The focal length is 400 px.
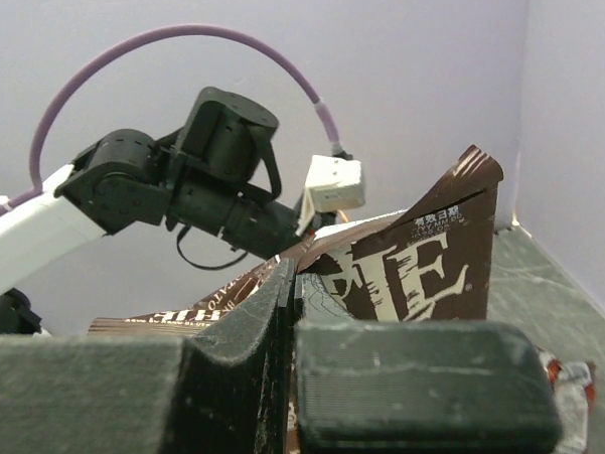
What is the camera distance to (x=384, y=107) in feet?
2.137

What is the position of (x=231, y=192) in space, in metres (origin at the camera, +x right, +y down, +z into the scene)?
(-0.063, -0.030, 0.351)

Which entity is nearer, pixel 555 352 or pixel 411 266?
pixel 411 266

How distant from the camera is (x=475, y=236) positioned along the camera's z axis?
15.9 centimetres

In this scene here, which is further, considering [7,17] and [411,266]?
[7,17]

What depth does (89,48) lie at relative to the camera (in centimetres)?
53.1

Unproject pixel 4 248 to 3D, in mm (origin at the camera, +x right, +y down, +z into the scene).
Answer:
(-248, 17, 333)

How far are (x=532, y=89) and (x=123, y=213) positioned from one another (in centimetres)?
66.2

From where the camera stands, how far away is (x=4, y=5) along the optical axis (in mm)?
489

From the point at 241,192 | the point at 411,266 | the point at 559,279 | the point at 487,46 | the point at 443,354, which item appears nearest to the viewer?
the point at 443,354

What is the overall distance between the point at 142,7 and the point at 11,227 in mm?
344

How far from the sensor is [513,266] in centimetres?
75.7

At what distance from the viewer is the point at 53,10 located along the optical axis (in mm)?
499

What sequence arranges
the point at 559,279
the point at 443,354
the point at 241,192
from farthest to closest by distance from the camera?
the point at 559,279 → the point at 241,192 → the point at 443,354

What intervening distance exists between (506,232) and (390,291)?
77.8 centimetres

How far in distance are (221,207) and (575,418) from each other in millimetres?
513

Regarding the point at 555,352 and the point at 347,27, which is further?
the point at 555,352

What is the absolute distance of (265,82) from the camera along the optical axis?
59.7 centimetres

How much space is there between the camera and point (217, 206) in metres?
0.347

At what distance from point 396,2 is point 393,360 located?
63.4 centimetres

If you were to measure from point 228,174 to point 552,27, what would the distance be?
1.780 feet

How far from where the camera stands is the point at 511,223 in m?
0.853

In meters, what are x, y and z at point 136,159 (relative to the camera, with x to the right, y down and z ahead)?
(-0.132, -0.054, 0.317)
